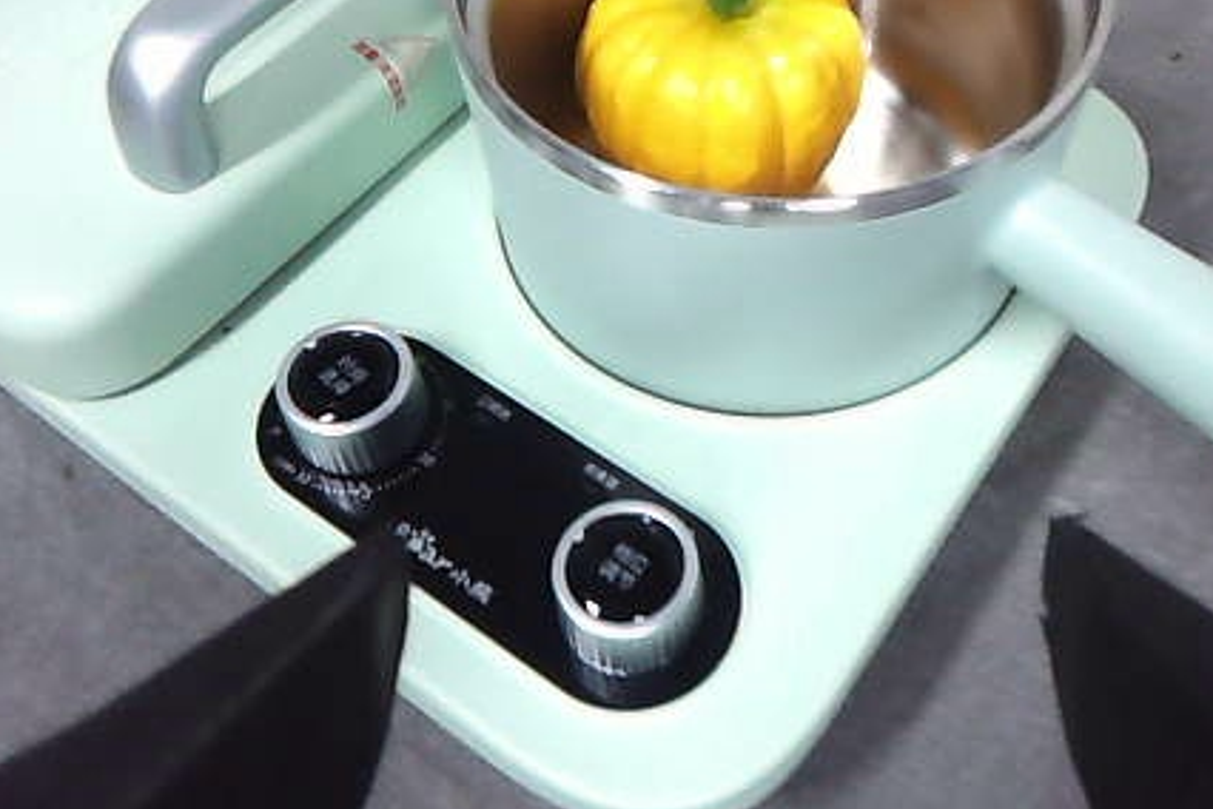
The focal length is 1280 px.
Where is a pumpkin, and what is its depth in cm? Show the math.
Position in the image: (721, 64)
Edge pixels: (579, 45), (865, 80)
Size in the image = sqrt((865 - 579)^2 + (80 - 45)^2) = 288 px
Actual size: about 7.8 cm
Depth = focal length * actual size / size in the image = 1280 * 7.8 / 288 = 34.7 cm
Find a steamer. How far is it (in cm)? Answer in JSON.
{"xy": [741, 291], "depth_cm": 28.5}
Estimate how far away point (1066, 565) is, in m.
0.115
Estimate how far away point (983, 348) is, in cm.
34.0
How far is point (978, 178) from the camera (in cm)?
26.9
